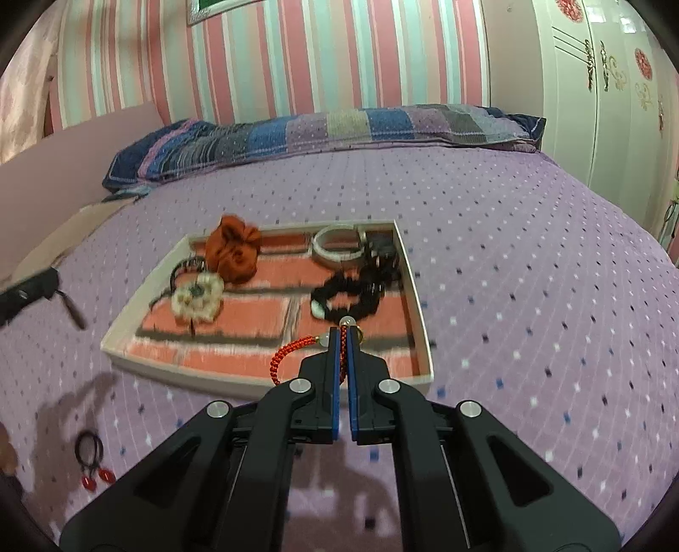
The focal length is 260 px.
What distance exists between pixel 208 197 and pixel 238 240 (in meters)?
0.426

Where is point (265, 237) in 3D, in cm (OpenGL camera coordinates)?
(-10.6, 4.7, -36.8)

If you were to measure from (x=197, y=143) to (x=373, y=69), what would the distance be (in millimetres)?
1061

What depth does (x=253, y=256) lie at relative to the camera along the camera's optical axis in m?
0.315

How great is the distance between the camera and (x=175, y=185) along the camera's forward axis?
899 mm

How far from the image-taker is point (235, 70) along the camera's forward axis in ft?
3.964

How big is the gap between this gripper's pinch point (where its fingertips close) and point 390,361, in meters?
0.099

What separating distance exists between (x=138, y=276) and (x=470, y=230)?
55.4cm

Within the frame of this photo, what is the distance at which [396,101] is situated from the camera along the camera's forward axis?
1.301 metres

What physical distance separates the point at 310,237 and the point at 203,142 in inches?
40.96

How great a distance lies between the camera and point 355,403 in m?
0.073

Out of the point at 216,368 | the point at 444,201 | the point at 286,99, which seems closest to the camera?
the point at 216,368

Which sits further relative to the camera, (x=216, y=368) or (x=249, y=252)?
(x=249, y=252)

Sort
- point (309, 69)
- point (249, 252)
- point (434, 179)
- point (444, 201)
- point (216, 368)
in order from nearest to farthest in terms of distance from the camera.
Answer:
point (216, 368) → point (249, 252) → point (444, 201) → point (434, 179) → point (309, 69)

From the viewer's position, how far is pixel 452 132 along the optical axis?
86.3 cm

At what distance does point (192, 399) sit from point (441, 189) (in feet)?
1.801

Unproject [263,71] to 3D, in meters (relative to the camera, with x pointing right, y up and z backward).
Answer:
(-0.465, 1.218, -1.224)

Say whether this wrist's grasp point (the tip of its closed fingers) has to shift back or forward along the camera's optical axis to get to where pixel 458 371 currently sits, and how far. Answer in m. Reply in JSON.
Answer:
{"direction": "forward", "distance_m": 0.061}

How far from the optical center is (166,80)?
1189 mm

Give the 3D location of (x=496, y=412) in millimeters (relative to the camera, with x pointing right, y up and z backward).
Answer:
(119, -108, -151)

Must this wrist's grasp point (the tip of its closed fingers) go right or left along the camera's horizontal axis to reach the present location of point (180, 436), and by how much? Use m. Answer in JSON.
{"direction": "left", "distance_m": 0.044}

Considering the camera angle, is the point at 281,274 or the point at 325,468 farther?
the point at 281,274

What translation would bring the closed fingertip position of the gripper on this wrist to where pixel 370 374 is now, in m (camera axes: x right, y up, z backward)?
(0.010, 0.000, 0.043)

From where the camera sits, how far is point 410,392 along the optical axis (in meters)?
0.073

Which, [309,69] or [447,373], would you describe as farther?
[309,69]

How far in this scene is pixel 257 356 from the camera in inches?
8.78

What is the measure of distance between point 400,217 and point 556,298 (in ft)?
0.894
